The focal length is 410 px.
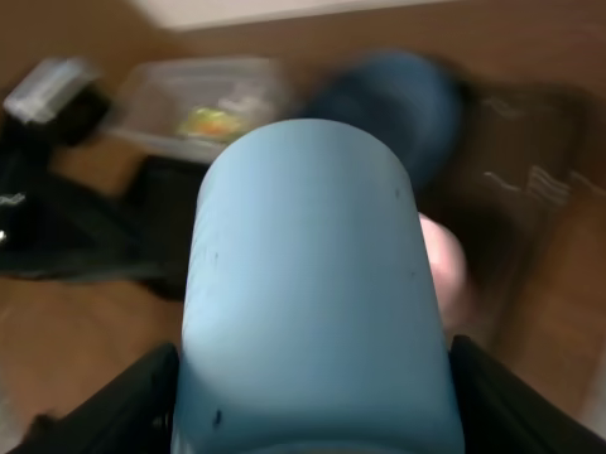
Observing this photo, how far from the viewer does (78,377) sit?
2.010ft

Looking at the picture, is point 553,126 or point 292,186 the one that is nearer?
point 292,186

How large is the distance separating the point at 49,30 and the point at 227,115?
0.486 metres

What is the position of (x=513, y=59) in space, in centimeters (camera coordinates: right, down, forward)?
(21.3, -16.9, 41.0)

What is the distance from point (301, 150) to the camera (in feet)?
0.356

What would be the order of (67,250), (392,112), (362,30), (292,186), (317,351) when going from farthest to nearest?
(362,30) > (392,112) > (67,250) > (292,186) > (317,351)

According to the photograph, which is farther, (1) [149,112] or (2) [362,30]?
(1) [149,112]

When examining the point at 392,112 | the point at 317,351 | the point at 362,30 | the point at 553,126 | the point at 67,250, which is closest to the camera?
the point at 317,351

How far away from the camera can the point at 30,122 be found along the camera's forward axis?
0.233m

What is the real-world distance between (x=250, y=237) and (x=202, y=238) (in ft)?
0.054

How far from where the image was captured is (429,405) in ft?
0.252

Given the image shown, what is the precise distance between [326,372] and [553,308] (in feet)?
0.985

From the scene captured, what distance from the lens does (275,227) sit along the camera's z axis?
0.309ft

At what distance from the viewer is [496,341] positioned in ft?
1.047

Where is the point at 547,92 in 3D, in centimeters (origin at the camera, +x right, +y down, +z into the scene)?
(22.4, -12.3, 37.1)

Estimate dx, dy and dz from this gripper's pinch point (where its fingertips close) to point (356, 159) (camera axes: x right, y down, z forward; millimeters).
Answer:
(14, -52, 13)

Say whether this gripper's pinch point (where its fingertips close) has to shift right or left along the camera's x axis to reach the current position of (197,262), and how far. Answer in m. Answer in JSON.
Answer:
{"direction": "left", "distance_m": 0.026}

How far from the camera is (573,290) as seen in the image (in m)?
0.305

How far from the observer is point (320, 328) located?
0.081m

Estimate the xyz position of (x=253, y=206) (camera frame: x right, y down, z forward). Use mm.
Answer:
(-12, -5, 100)

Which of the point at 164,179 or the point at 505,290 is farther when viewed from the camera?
the point at 164,179

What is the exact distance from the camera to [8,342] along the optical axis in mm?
783

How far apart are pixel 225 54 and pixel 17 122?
57.3 cm

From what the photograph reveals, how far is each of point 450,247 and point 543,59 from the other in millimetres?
242

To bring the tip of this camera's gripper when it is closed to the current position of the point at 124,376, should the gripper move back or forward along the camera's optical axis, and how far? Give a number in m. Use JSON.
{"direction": "back", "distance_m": 0.020}

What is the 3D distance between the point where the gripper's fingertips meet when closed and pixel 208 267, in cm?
3.3
